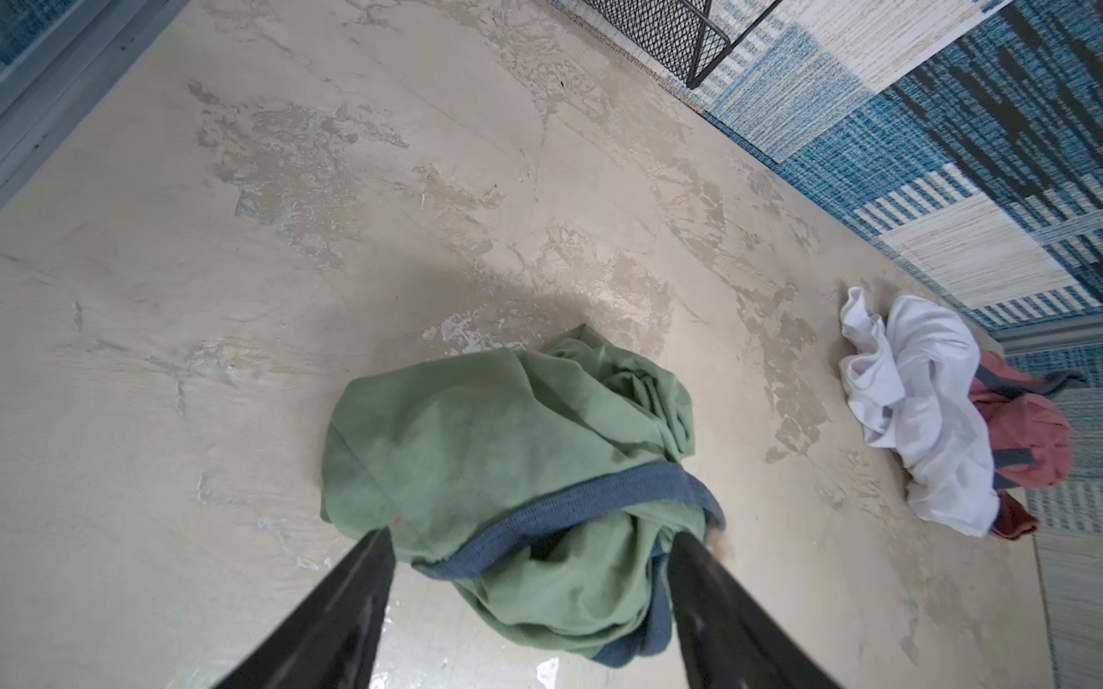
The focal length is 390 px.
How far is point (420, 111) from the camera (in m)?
0.315
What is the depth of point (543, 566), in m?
0.170
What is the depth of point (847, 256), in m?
0.519
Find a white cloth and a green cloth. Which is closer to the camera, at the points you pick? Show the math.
White cloth: pixel (909, 371), depth ≈ 44.7 cm
Green cloth: pixel (461, 436), depth ≈ 18.0 cm
Comparison: 18.0 < 44.7
Closer to the camera: green cloth
